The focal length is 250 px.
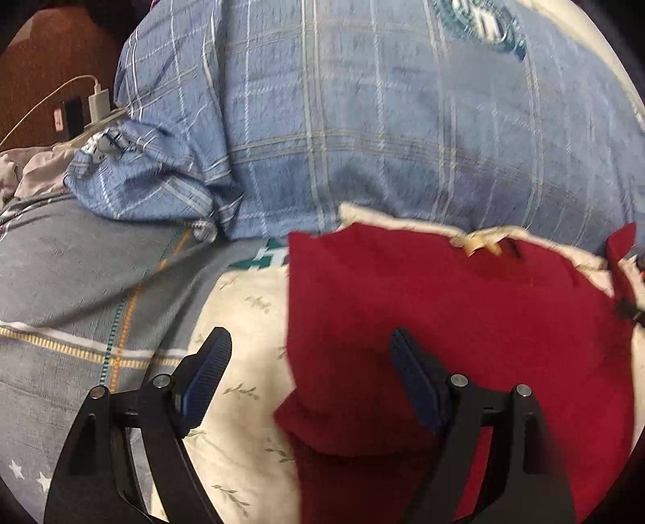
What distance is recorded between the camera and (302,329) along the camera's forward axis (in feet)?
0.494

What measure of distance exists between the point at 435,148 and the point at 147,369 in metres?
0.359

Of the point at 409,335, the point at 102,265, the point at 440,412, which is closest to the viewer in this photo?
the point at 440,412

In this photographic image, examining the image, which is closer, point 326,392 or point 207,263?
point 326,392

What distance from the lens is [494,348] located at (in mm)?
139

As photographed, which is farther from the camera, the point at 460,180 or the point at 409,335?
the point at 460,180

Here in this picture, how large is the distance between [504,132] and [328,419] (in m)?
0.346

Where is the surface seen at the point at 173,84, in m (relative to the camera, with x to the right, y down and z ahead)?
(-0.181, -0.235, 0.224)

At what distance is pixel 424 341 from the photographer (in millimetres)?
148

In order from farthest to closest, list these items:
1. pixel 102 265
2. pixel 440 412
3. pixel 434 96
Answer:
pixel 434 96
pixel 102 265
pixel 440 412

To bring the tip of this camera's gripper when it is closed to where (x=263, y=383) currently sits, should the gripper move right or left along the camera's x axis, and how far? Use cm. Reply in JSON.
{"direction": "left", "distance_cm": 3.1}

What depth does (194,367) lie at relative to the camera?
78 millimetres

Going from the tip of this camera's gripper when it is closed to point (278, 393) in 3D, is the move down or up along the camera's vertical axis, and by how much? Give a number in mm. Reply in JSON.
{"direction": "down", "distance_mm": 49}

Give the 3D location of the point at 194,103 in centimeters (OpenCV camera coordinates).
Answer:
(-13.9, -19.1, 22.7)

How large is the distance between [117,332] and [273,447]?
5.89 inches

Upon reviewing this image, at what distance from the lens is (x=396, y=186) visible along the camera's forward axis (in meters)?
0.254

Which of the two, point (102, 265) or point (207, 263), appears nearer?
point (102, 265)

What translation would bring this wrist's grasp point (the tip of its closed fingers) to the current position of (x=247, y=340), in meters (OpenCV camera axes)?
(-0.048, 0.023, 0.046)

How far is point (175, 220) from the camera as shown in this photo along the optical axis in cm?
24.0

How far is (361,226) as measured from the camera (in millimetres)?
218

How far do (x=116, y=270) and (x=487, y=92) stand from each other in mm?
442

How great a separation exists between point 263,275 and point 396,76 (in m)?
0.262

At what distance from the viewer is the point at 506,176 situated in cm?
22.2

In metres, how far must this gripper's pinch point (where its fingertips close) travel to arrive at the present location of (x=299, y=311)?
0.027

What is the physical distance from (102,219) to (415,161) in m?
0.333

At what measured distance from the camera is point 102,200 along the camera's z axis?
17.6 centimetres

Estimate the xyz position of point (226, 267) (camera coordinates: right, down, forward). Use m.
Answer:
(-0.094, 0.005, 0.264)
